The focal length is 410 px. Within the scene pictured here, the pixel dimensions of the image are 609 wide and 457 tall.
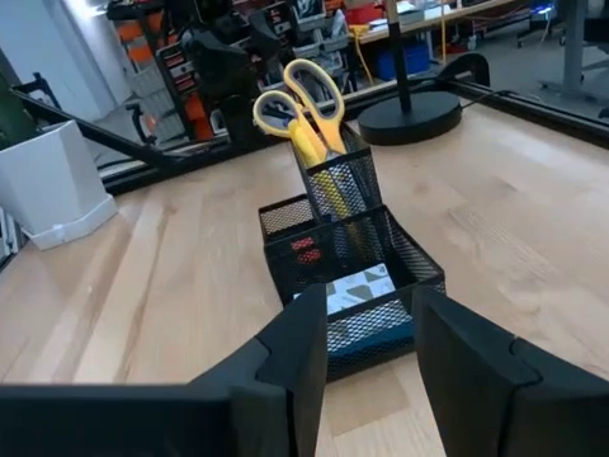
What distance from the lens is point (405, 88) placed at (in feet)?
1.92

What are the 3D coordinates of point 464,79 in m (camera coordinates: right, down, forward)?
(0.285, -0.264, 0.706)

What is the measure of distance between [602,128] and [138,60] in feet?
9.05

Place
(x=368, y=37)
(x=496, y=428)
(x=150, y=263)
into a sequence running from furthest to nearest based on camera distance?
(x=368, y=37) → (x=150, y=263) → (x=496, y=428)

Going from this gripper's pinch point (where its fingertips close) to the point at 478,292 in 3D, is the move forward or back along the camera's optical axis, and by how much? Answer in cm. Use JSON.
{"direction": "forward", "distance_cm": 18.2}

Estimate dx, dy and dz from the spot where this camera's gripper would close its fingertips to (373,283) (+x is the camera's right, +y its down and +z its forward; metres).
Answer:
(0.036, 0.023, 0.202)

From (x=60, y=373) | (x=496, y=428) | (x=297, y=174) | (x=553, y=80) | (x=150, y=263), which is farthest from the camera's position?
(x=553, y=80)

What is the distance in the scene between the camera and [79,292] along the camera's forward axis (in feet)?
1.50

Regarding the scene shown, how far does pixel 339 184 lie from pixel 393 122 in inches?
11.43

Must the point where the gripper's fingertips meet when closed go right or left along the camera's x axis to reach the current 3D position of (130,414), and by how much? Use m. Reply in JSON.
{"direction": "left", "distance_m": 0.032}

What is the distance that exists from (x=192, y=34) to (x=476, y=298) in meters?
0.43

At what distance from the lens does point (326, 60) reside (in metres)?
2.19

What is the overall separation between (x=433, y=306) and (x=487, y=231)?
0.957 feet

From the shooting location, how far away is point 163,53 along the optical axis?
94.29 inches

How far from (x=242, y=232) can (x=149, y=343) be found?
0.536 ft

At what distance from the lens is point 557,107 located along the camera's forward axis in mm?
492

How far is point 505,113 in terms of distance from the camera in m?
0.56

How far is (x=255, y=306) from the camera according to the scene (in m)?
0.35

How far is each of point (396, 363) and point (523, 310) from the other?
94mm

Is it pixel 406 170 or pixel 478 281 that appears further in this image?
pixel 406 170

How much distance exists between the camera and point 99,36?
4890 mm

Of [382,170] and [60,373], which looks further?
[382,170]

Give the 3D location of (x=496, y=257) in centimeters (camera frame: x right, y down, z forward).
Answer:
(15.4, 2.3, 31.7)

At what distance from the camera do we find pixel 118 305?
41.1 cm

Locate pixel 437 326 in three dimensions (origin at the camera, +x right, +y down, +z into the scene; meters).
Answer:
(0.028, 0.020, 0.083)

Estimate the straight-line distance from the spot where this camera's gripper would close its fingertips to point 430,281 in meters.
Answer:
0.15

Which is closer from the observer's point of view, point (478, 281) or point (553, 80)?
point (478, 281)
